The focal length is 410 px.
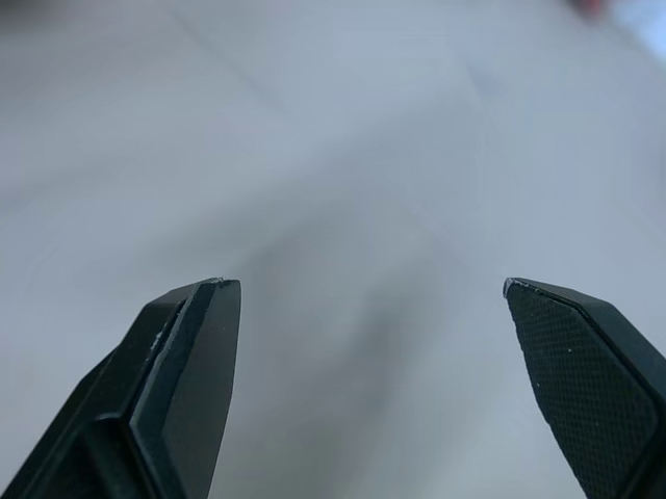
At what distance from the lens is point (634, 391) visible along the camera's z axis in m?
0.060

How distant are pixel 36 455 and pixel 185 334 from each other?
0.081ft

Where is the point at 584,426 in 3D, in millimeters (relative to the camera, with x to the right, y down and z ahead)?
(45, 31, 71)

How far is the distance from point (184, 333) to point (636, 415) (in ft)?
0.230

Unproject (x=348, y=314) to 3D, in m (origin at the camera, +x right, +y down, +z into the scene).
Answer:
(0.008, 0.026, 0.165)

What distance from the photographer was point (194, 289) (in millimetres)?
78

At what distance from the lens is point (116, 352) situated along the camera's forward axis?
6.3cm

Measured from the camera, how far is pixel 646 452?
61 mm

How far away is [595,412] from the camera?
68 millimetres

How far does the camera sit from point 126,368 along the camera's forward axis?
60mm

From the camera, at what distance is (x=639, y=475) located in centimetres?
6.2

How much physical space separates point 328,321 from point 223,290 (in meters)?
0.080

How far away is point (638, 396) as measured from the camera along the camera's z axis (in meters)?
0.059

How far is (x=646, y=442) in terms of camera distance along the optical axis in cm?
6.0

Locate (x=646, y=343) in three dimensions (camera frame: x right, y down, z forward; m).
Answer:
(0.052, 0.015, 0.066)
